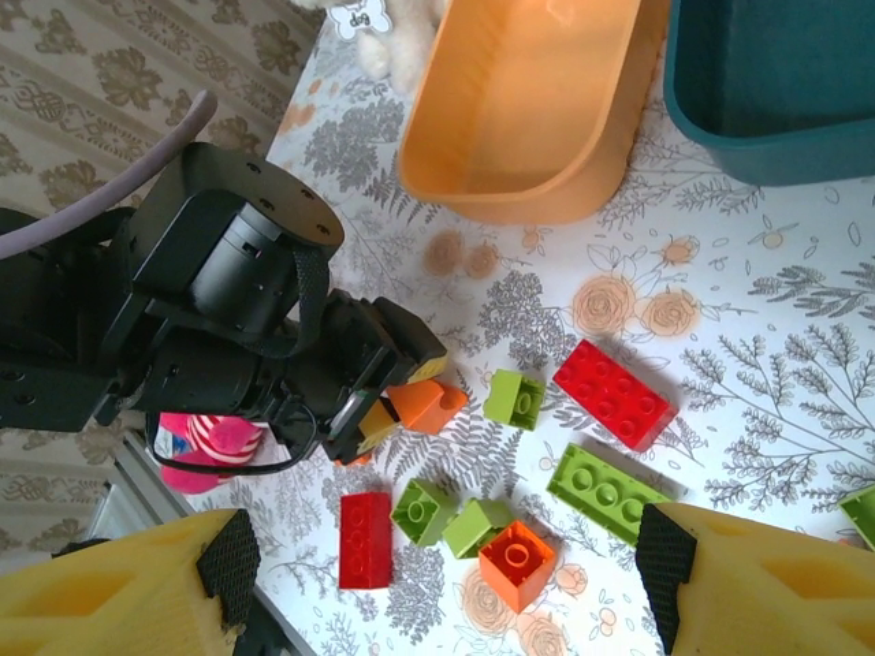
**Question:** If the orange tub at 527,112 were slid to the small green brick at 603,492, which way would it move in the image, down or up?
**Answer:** down

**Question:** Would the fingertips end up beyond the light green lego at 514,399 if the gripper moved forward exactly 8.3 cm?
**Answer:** no

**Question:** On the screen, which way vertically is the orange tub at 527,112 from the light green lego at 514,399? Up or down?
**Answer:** up

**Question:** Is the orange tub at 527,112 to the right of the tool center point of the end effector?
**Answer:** yes

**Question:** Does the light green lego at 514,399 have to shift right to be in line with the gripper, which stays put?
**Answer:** no

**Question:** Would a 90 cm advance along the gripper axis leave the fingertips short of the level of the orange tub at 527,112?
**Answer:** no

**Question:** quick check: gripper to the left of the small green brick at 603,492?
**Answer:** yes

